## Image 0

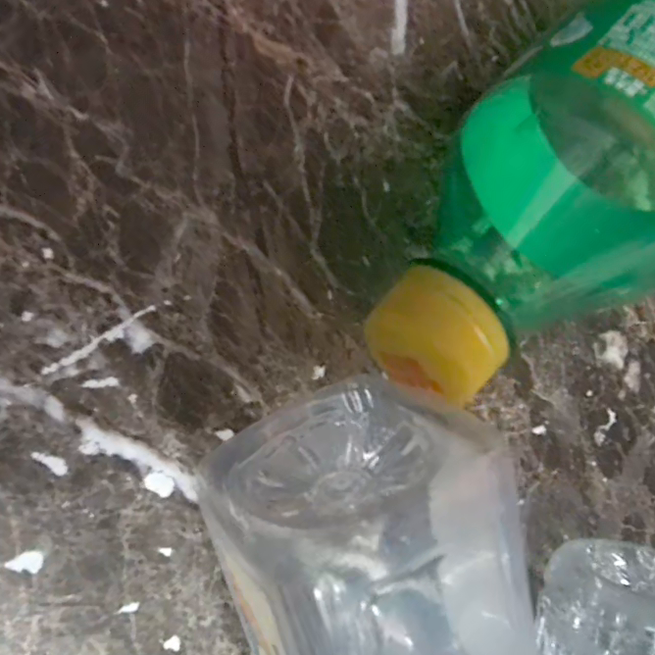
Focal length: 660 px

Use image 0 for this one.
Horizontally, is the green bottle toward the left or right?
right

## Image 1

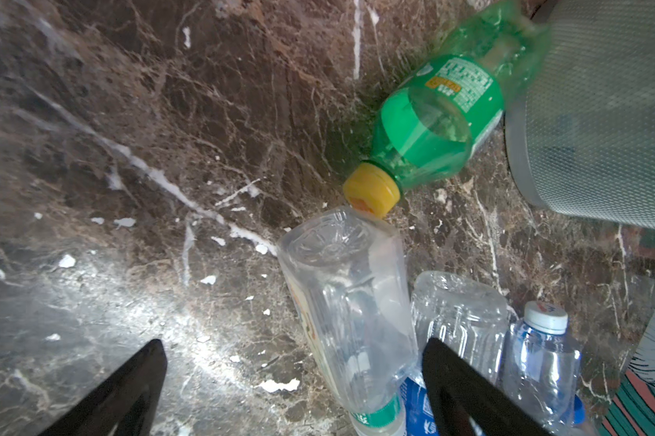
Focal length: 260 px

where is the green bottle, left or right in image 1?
right

